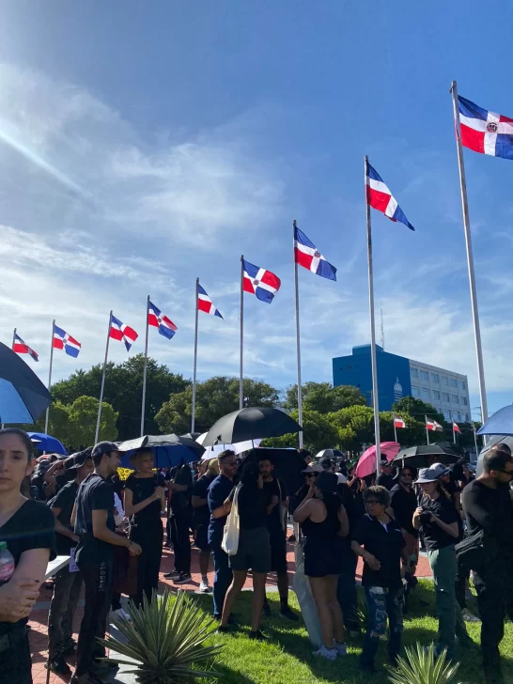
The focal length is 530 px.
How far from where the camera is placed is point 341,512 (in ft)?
17.5

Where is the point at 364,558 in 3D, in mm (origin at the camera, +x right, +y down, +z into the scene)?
(1003, 2020, 4906)

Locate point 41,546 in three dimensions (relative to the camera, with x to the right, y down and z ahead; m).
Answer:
(-0.92, 0.87, 2.25)

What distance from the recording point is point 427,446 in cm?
923

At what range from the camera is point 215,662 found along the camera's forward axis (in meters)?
4.53

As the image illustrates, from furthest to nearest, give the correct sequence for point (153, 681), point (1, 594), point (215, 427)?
point (215, 427), point (153, 681), point (1, 594)

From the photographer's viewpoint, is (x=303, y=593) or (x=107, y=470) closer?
(x=107, y=470)

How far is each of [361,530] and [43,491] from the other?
5.17 m

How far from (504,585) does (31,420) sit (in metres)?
3.80

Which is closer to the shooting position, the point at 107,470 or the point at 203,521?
the point at 107,470

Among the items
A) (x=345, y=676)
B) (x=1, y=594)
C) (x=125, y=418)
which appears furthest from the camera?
(x=125, y=418)

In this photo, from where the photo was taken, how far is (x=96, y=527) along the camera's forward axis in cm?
416

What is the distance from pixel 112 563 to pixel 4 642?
7.60 feet

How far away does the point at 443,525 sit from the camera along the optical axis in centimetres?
493

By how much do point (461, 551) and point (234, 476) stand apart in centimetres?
303

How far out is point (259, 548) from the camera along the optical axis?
557 centimetres

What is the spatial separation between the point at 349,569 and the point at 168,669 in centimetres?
276

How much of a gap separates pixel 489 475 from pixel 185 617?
2.72 meters

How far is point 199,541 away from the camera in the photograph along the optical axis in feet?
26.0

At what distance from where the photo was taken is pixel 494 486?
168 inches

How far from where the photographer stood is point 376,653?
5184mm

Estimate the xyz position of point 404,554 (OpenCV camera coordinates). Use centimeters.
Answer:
(152, 219, 541)

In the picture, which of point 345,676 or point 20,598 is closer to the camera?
point 20,598
